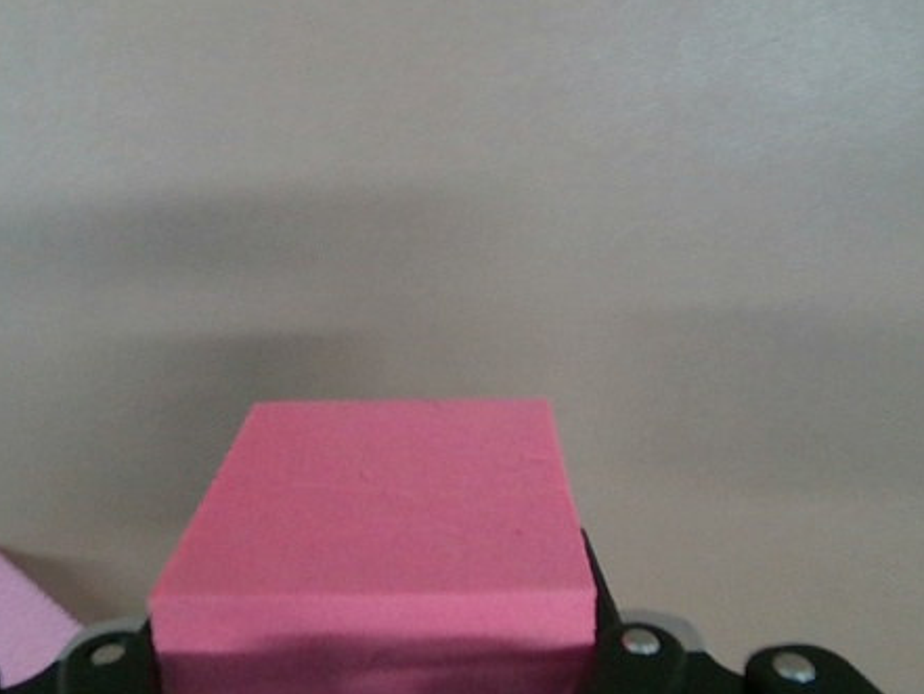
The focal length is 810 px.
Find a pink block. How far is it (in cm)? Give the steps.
Location: (374, 594)
Opposite edges: (160, 581), (591, 581)
Size in the image = 591 - 160 = 431 px
True size ≈ 5.9 cm
Depth = focal length * true size / size in the image = 810 * 5.9 / 431 = 11.1 cm
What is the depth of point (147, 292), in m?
0.316
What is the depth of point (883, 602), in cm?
32.5
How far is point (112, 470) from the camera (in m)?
0.329
